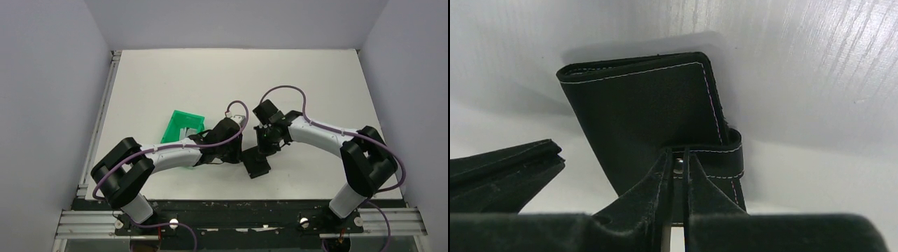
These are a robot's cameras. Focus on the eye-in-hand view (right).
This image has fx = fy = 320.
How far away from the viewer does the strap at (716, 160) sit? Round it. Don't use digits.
fifteen centimetres
